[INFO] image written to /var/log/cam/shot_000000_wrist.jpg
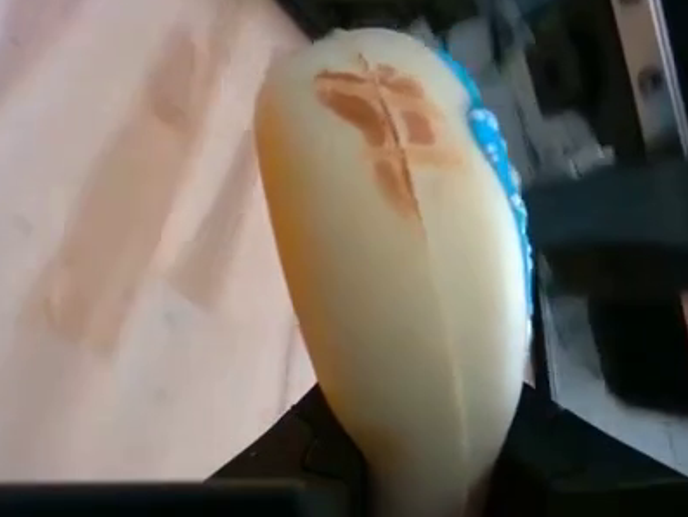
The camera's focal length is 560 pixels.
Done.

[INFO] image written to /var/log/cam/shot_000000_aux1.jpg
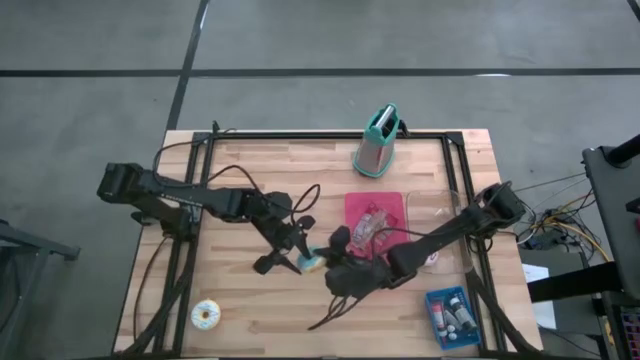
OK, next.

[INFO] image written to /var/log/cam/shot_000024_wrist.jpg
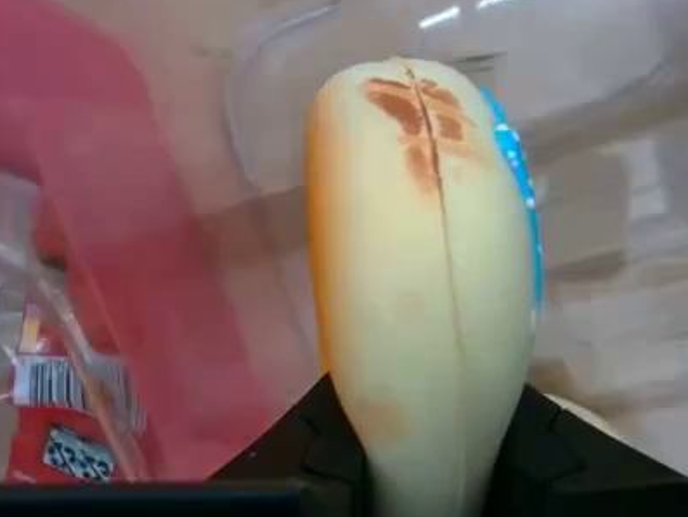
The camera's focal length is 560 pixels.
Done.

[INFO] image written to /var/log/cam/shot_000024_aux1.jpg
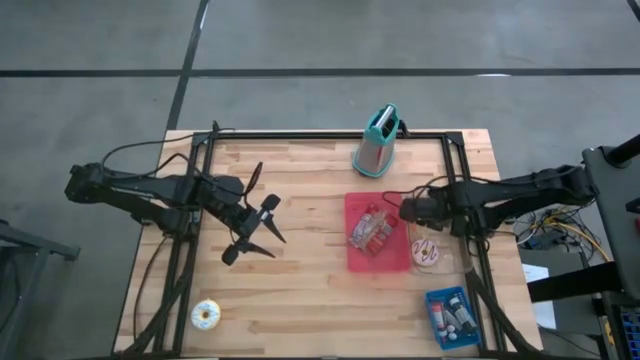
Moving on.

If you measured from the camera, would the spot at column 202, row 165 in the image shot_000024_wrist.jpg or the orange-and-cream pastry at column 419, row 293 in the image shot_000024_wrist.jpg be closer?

orange-and-cream pastry at column 419, row 293 in the image shot_000024_wrist.jpg

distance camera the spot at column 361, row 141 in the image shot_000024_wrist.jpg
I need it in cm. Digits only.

7.2

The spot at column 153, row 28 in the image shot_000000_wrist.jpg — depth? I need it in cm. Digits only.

33.6

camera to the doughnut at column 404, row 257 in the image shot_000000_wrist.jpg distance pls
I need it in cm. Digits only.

6.6

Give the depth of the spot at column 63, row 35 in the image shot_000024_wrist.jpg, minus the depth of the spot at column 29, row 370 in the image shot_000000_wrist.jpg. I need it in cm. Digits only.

-4.7

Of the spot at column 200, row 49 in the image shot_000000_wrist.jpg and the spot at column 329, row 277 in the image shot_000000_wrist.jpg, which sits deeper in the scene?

spot at column 200, row 49 in the image shot_000000_wrist.jpg

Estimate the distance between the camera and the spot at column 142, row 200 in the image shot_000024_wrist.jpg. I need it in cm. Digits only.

18.3

